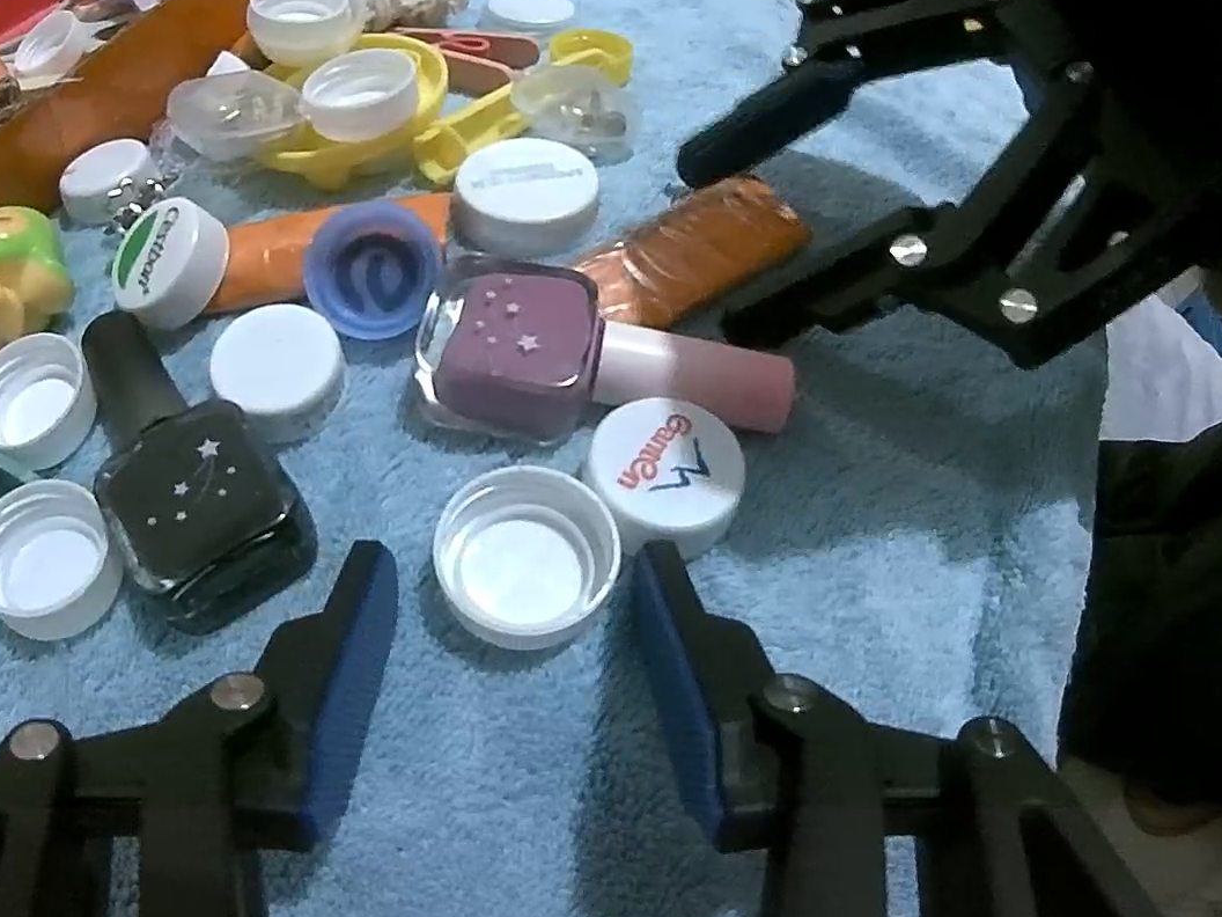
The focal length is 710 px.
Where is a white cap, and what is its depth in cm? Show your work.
Position in the image: (668, 466)
Opposite edges: (585, 463), (742, 490)
Apparent span = √((742 - 585)² + (490 - 463)²) = 159 px
Actual span ≈ 3.0 cm
Distance = focal length · actual span / apparent span = 710 · 3.0 / 159 = 13.4 cm
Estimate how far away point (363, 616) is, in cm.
10.2
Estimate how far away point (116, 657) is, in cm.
11.2
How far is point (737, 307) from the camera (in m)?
0.154
